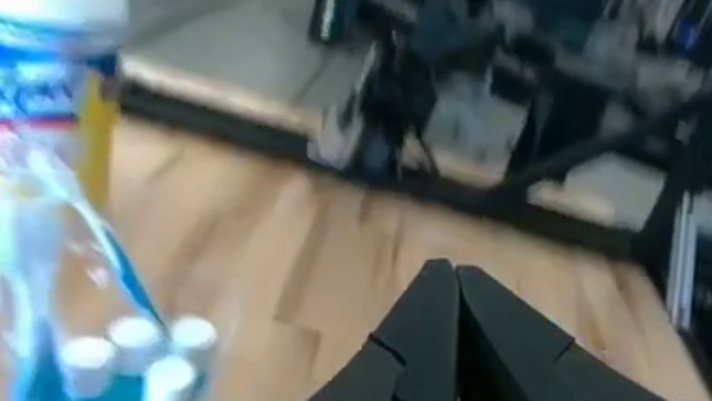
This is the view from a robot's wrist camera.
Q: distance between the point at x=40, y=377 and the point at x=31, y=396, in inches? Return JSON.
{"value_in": 0.3}
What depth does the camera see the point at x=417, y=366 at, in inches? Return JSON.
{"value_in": 2.7}
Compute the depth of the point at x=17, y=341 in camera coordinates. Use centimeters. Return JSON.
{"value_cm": 27.2}
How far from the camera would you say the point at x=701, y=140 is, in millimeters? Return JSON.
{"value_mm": 669}
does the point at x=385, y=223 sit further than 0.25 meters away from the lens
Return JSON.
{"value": true}
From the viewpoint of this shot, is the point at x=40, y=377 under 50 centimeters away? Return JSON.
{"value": true}
